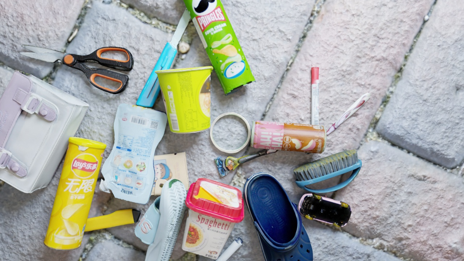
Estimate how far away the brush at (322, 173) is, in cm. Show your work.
Edge pixels: (296, 184), (361, 161)
Physical size parallel to the image plane ~ 14.4 cm
Size in the image = sqrt((361 - 296)**2 + (184 - 161)**2) = 69 px
Focal length ~ 330 px
Distance = focal length * physical size / size in the image = 330 * 14.4 / 69 = 68.9 cm
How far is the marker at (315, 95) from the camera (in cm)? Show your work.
Edge pixels: (315, 66), (314, 124)
Physical size parallel to the image plane ~ 12.2 cm
Size in the image = sqrt((315 - 314)**2 + (124 - 66)**2) = 58 px
Distance = focal length * physical size / size in the image = 330 * 12.2 / 58 = 69.4 cm
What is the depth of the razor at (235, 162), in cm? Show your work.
Edge pixels: (220, 176), (278, 150)
Physical size parallel to the image plane ~ 13.4 cm
Size in the image = sqrt((278 - 220)**2 + (176 - 150)**2) = 64 px
Distance = focal length * physical size / size in the image = 330 * 13.4 / 64 = 69.1 cm
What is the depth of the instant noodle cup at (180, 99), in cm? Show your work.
Edge pixels: (184, 68), (184, 133)
Physical size parallel to the image plane ~ 12.8 cm
Size in the image = 133 - 68 = 65 px
Distance = focal length * physical size / size in the image = 330 * 12.8 / 65 = 65.0 cm
